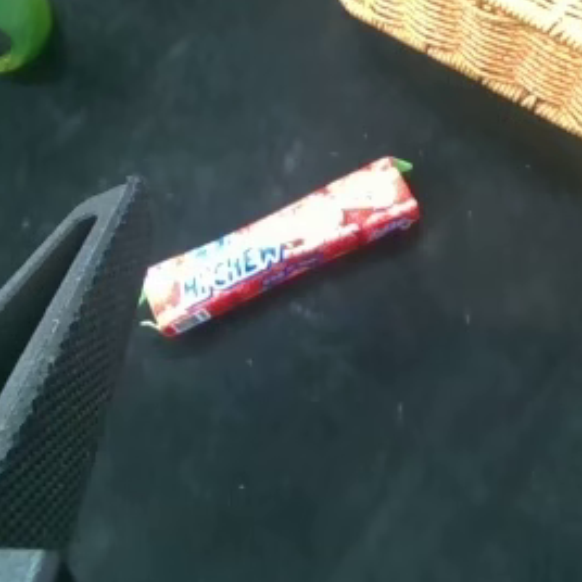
The candy at pixel column 361, row 207 is roughly 2.9 cm across.
End to end, the candy at pixel column 361, row 207 spans about 12.6 cm.
From the viewpoint of this photo, the candy at pixel column 361, row 207 is 31.6 cm away.
